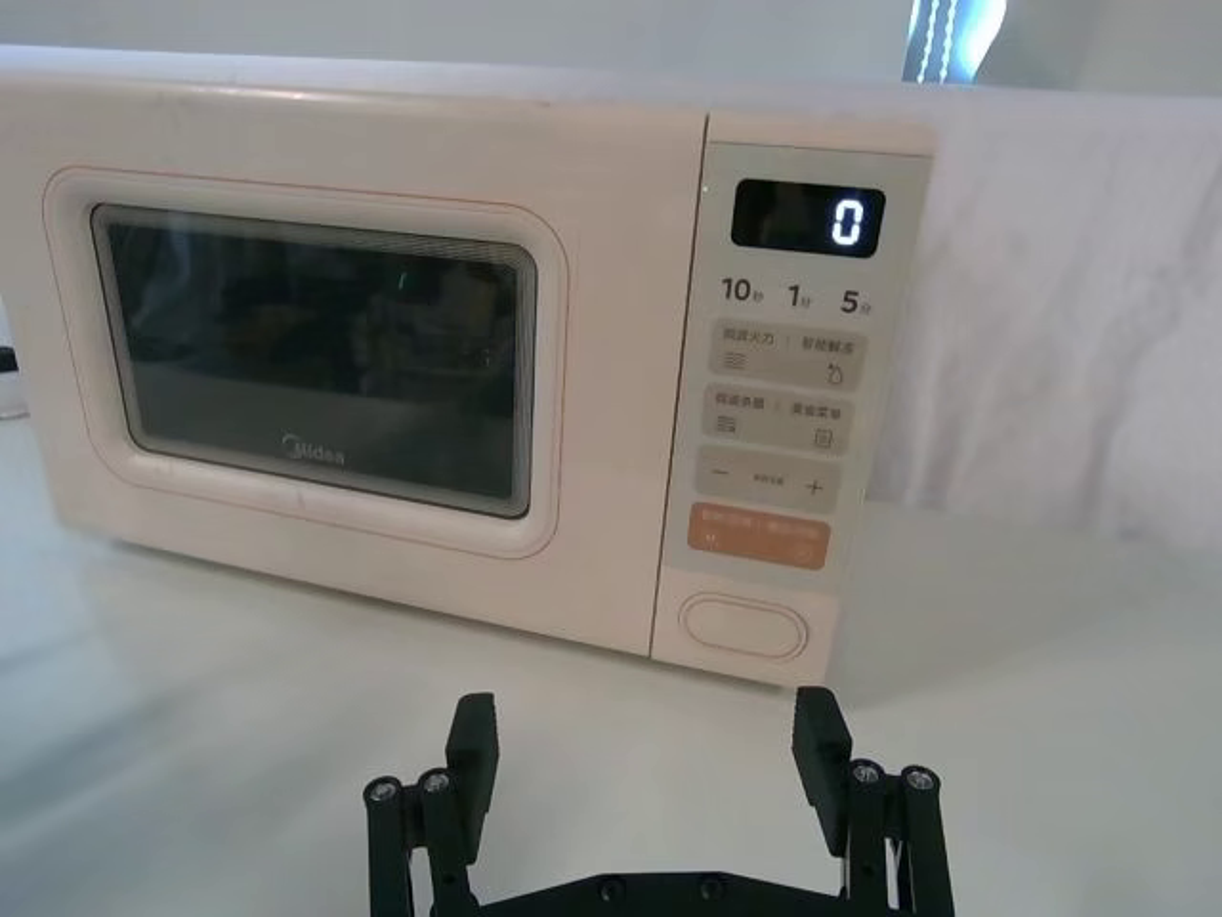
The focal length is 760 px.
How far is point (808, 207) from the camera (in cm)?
26.8
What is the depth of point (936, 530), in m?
0.539
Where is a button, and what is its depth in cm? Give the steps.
Pixel: (722, 621)
Opposite edges: (680, 615), (806, 638)
Span in the image = sqrt((806 - 680)^2 + (638 - 615)^2) = 128 px
True span ≈ 5.6 cm
Distance = focal length * true span / span in the image = 760 * 5.6 / 128 = 33.2 cm
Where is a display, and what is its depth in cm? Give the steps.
Pixel: (778, 214)
Opposite edges: (733, 210), (881, 224)
Span in the image = sqrt((881 - 733)^2 + (224 - 210)^2) = 149 px
True span ≈ 5.3 cm
Distance = focal length * true span / span in the image = 760 * 5.3 / 149 = 27.0 cm
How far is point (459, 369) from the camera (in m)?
0.332
